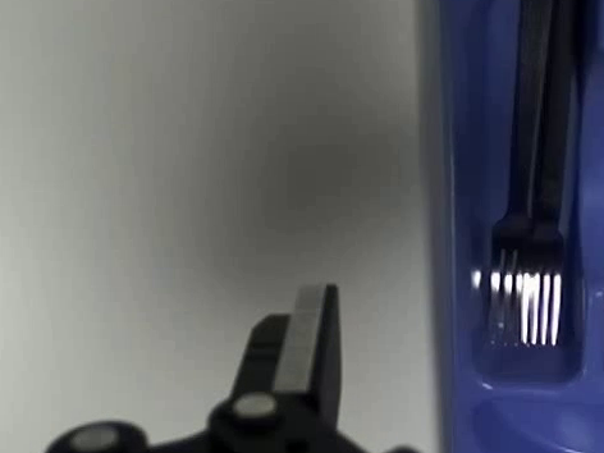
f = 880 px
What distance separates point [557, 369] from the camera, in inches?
It's 18.5 in away.

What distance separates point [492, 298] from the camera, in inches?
It's 18.4 in away.

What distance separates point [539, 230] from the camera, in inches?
It's 17.6 in away.

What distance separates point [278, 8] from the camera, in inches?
It's 17.3 in away.

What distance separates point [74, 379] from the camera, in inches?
It's 23.1 in away.

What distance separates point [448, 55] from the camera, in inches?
It's 15.2 in away.

